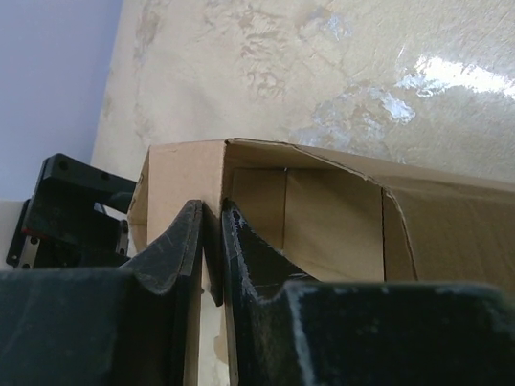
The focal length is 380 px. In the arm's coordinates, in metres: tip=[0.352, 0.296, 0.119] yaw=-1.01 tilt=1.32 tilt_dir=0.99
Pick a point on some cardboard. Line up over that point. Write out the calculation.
Cardboard: pixel (352, 218)
Going straight down, the gripper lands at: (376, 215)
Error right in the image ≈ -0.016 m
Error up in the image ≈ -0.001 m
Image right, in the arm's axes = (cos(yaw), sin(yaw)) = (cos(-1.01), sin(-1.01)) = (0.532, -0.847)
Image up, in the arm's axes = (-sin(yaw), cos(yaw)) = (0.847, 0.532)
Move = error right × image right + error up × image up = -0.016 × (0.532, -0.847) + (-0.001) × (0.847, 0.532) = (-0.009, 0.013) m
Goal = tip + move = (0.352, 0.296) + (-0.009, 0.013) = (0.343, 0.309) m
Distance to move = √((-0.009)² + 0.013²) = 0.016 m
Lined up before the move (within 0.02 m)? 0.016 < 0.02, so yes
